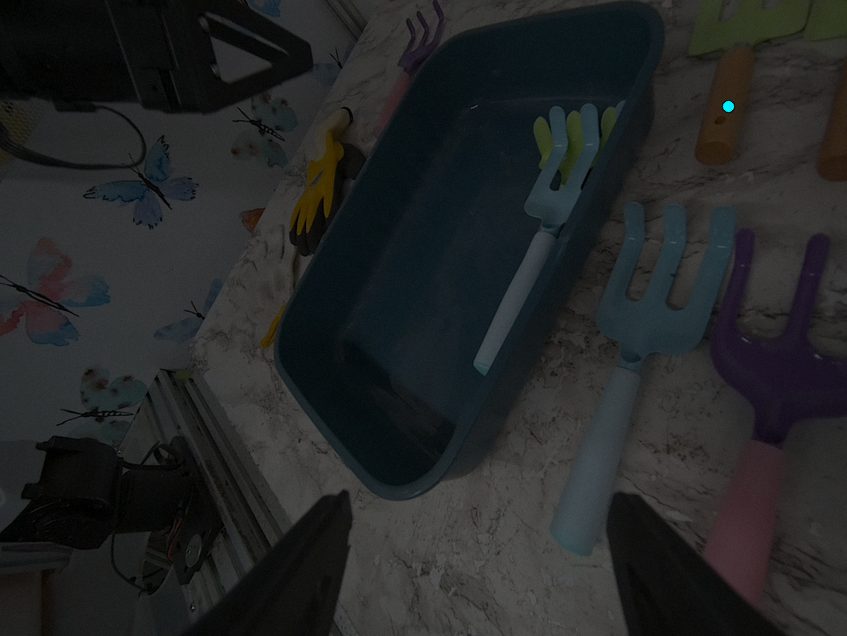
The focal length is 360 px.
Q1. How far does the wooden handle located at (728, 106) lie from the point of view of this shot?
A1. Around 23.0 cm.

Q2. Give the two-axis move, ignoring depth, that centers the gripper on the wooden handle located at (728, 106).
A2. 16.6 cm to the right; 9.8 cm up.

